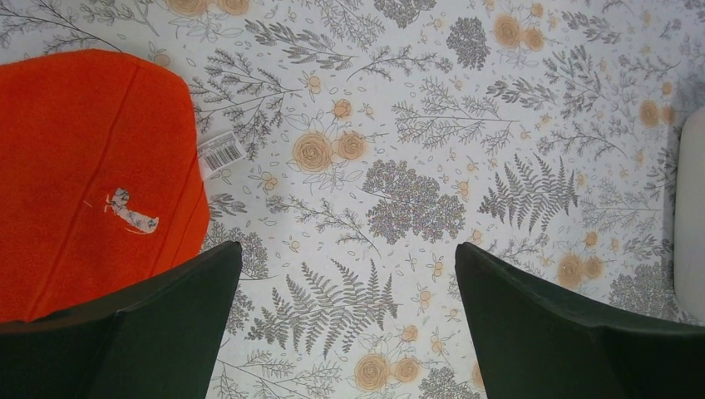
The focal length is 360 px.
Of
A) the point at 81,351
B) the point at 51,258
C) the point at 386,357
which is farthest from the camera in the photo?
the point at 386,357

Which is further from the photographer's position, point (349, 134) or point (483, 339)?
point (349, 134)

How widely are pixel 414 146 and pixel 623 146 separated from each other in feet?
1.077

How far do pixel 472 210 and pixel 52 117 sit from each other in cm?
41.1

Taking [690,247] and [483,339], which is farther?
[690,247]

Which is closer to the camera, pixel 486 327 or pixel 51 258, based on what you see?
pixel 486 327

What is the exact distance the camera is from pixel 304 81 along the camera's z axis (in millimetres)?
357

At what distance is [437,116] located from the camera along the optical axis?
1.324ft

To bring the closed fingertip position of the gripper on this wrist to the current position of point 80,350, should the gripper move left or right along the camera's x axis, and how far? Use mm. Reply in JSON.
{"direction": "left", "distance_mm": 45}

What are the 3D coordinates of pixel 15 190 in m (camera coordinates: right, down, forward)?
(-0.259, -0.009, 0.271)

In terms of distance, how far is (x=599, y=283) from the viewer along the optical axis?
0.480 metres

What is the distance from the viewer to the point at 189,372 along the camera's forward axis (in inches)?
4.06

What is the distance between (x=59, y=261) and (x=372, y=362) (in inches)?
11.61

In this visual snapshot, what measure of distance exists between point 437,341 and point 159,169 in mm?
335

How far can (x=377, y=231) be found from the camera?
0.380 meters

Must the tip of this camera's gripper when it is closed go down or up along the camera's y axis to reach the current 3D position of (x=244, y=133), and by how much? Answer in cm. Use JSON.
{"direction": "up", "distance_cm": 8.5}

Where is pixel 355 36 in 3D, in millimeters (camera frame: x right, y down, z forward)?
(1, -174, 374)

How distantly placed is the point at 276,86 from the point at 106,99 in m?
0.144

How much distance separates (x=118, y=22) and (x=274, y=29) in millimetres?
134

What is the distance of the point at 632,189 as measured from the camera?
50.0 cm

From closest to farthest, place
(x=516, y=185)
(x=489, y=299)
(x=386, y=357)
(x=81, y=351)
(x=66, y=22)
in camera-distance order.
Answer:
(x=81, y=351)
(x=489, y=299)
(x=66, y=22)
(x=386, y=357)
(x=516, y=185)

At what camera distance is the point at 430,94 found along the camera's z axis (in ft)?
1.315

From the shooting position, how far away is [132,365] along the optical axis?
0.077 m

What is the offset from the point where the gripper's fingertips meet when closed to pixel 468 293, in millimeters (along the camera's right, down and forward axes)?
(45, 14, -15)

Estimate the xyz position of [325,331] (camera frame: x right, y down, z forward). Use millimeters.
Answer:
(-29, 130, 362)

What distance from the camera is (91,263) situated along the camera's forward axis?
0.286m

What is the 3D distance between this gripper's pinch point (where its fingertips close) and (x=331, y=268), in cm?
22.2
